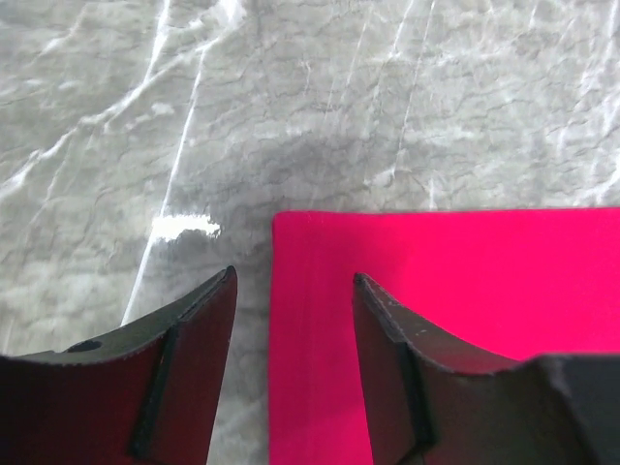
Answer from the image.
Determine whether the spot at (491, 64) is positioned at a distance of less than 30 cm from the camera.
Yes.

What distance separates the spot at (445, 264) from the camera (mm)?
The spot at (445, 264) sits about 191 mm away.

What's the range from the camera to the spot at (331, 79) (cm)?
Depth: 17.8 cm.

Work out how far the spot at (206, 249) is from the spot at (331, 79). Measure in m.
That's roughly 0.098 m.

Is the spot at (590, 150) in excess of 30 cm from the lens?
No.

